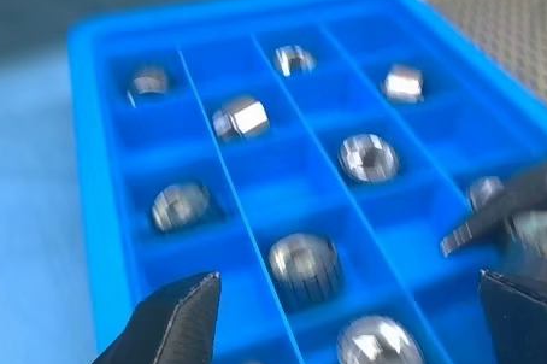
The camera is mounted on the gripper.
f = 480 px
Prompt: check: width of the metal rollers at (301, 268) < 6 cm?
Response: Yes.

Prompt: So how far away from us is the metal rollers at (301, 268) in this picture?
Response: The metal rollers at (301, 268) sits 21.3 cm from the camera.

